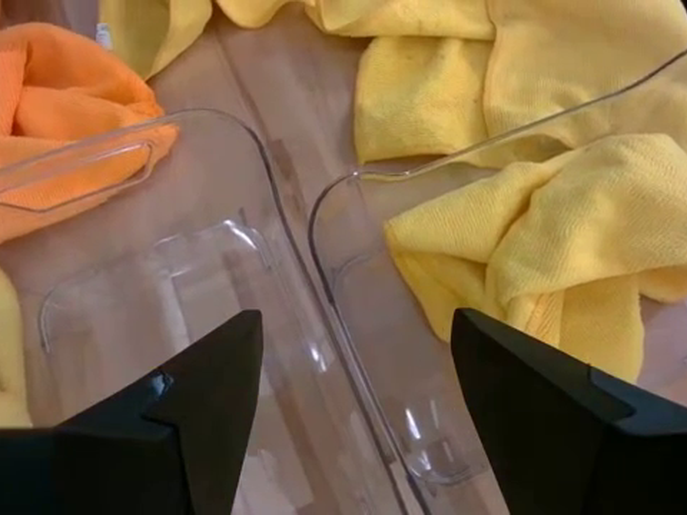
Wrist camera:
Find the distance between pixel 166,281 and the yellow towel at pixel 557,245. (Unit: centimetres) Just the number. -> 22.4
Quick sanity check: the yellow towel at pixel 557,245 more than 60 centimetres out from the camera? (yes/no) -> no
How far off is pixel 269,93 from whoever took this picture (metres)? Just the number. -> 0.331
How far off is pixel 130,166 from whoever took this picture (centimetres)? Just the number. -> 28.8
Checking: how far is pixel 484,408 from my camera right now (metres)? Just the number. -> 0.093
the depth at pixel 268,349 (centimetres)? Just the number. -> 28.2
